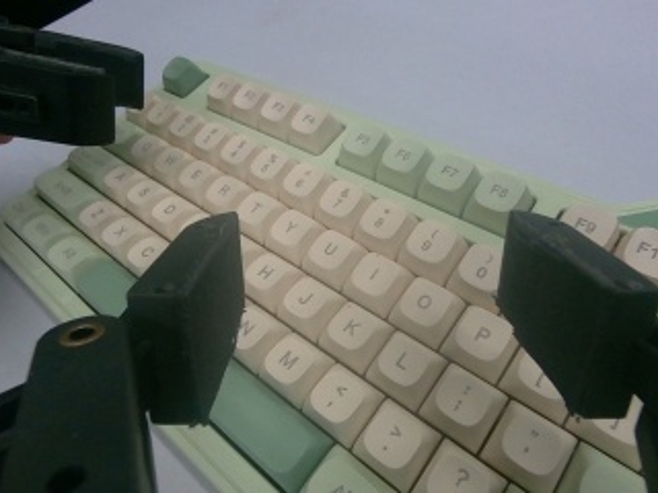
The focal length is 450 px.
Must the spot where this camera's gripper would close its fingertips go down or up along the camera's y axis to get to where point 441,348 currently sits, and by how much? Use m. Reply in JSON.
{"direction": "down", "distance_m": 0.023}

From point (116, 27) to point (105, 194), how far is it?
0.796 ft

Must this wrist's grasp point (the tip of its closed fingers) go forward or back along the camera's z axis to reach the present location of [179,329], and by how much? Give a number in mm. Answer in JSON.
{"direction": "back", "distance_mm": 43}

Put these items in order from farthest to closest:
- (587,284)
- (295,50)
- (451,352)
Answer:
1. (295,50)
2. (451,352)
3. (587,284)

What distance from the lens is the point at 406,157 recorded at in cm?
16.4

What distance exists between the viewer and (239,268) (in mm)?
95

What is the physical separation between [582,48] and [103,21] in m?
0.37

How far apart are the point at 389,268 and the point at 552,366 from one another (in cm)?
6.9

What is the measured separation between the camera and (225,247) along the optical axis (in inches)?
3.43

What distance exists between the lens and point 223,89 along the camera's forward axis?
8.53 inches

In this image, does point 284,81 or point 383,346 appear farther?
point 284,81

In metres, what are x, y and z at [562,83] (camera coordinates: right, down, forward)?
(0.123, -0.086, 0.230)

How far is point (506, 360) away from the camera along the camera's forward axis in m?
0.12

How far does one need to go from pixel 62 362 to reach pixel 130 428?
0.059ft

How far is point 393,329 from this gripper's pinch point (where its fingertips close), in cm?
3.2

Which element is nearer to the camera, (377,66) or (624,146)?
(624,146)

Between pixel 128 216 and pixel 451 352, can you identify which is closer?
pixel 451 352

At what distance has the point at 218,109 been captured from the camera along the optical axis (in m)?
0.22

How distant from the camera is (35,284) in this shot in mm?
184

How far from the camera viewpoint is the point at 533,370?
0.12 m

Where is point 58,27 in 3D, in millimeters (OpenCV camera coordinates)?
(-238, -193, 398)

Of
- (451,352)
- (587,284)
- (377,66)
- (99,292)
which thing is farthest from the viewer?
(377,66)

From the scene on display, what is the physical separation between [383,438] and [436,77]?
0.681ft

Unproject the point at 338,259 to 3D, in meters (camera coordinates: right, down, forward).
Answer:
(0.003, 0.005, 0.151)

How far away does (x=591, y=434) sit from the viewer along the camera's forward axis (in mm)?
108

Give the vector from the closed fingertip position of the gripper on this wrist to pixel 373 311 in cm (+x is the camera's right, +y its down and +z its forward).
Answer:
(0.2, 1.4, 3.0)
